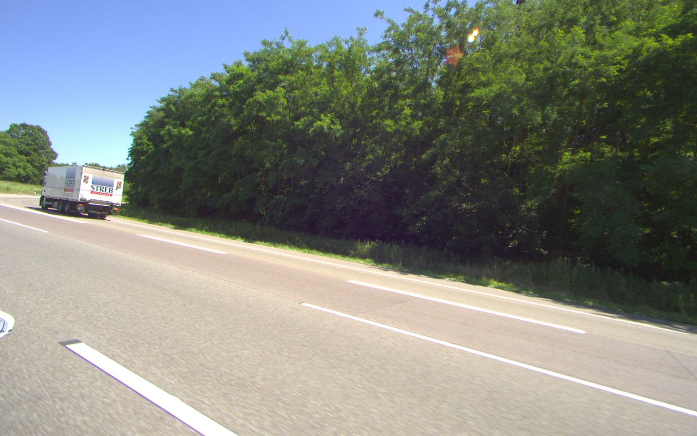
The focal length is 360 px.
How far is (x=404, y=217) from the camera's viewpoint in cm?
2494

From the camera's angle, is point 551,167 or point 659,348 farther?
point 551,167

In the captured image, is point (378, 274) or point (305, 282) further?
point (378, 274)

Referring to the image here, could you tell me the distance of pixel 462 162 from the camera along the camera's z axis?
19.2 metres

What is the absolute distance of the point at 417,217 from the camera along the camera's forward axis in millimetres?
26778

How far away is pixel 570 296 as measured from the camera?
47.1ft

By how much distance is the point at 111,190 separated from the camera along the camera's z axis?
24550mm

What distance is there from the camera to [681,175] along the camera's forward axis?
49.4 feet

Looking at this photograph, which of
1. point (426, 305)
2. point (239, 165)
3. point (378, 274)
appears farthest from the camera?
point (239, 165)

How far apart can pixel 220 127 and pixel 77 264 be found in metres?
23.3

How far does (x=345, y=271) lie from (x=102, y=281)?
811 cm

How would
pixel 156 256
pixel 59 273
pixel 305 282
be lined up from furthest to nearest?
pixel 156 256 → pixel 305 282 → pixel 59 273

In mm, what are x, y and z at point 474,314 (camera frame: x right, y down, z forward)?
(2903, 1936, 8339)

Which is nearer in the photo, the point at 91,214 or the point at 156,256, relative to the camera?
the point at 156,256

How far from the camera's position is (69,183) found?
2495 cm

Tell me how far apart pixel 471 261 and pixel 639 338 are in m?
11.7

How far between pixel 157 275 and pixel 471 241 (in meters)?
15.8

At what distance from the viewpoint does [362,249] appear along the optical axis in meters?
20.5

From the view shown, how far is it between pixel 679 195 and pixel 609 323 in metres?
9.71

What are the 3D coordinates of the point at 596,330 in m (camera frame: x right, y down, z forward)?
(5.73, 2.28, 8.32)

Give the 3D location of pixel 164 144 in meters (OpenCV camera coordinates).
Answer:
(-21.44, -9.24, 41.29)

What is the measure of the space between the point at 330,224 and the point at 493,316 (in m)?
16.8

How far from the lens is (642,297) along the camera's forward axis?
14109 millimetres
